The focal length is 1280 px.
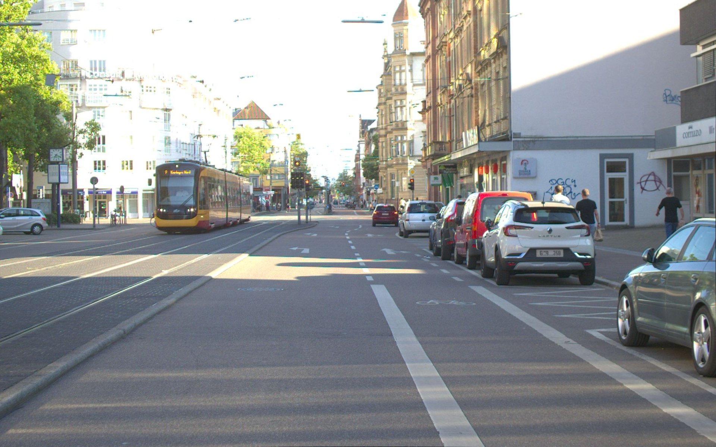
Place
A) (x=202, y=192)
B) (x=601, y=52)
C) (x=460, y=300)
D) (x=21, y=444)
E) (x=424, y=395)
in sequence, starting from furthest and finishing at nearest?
1. (x=202, y=192)
2. (x=601, y=52)
3. (x=460, y=300)
4. (x=424, y=395)
5. (x=21, y=444)

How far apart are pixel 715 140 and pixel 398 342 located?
3048cm

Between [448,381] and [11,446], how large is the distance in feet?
14.1

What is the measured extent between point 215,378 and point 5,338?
3.70 metres

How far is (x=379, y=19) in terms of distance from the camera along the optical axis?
50330 mm

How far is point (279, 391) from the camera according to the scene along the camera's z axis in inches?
407

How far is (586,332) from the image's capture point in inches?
619

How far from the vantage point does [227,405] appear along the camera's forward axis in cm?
954

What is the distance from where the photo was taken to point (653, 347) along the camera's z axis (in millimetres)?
13574

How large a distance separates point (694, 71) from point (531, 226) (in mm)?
33448

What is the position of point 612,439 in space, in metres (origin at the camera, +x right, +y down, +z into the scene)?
(1.68, 1.44, 8.36)

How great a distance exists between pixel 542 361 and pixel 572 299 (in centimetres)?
877

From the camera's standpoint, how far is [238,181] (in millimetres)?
73629

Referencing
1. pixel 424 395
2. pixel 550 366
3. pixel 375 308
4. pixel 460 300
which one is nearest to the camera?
pixel 424 395

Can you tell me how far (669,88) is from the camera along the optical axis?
54.0m

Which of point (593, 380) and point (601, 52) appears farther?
point (601, 52)

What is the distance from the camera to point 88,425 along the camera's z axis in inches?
344

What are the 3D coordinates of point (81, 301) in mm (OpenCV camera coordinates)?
(-3979, 1199, 18556)

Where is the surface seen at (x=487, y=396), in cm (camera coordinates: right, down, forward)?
(105, 140, 1013)

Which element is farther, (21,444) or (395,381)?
(395,381)

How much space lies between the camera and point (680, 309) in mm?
12135

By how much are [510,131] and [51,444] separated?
50.7 meters

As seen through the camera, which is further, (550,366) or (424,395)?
(550,366)
